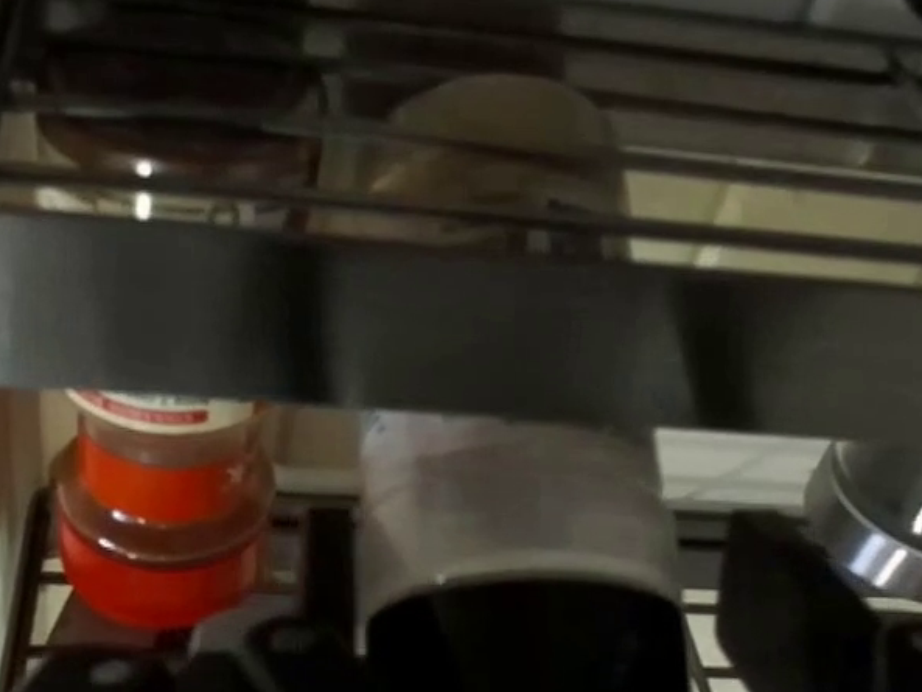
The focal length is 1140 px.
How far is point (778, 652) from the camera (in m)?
0.146
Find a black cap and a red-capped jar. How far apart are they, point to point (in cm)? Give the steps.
Black cap: pixel (532, 671), depth ≈ 13.7 cm
Red-capped jar: pixel (160, 509), depth ≈ 21.2 cm
Difference in the image plane ≈ 5.7 cm
Depth difference = 21.2 − 13.7 = 7.5 cm
Total distance = √(difference in the image plane² + depth difference²) = √(5.7² + 7.5²) = 9.4 cm
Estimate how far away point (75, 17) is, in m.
0.167
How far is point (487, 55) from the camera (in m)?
0.186
